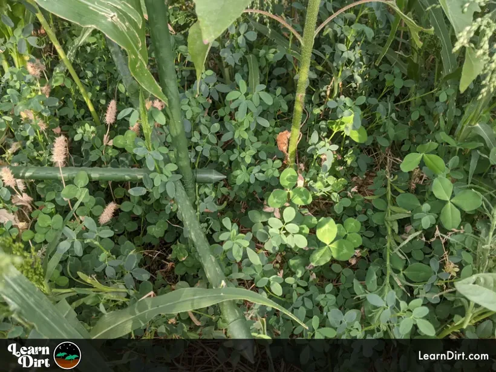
Where along the depth axis is point 110,17, counting from the camera (metres)? A rough figure will do.
About 0.57 m.

Where along the depth axis is the brown dried leaf on plant at pixel 283,141, counting from the camera (metres)? A rough figure will do.
About 0.80 m.

How far does the camera sit from the green leaf at pixel 174,306 (metres)? A rough figure will do.
About 0.61 m.

Say the depth of point 318,187. (in metres) A rough figure will do.
About 0.76 m.

Compute the depth of point 3,189 in camera coordinates. (in metres) A rough figure will do.
About 0.72 m.

how far away is point 93,153 from the camera in this shot
(in metres) A rough figure will do.
About 0.79 m.

how far apart the green leaf at pixel 174,306 and point 93,153
(in metres) A rough figure will do.
About 0.30 m.

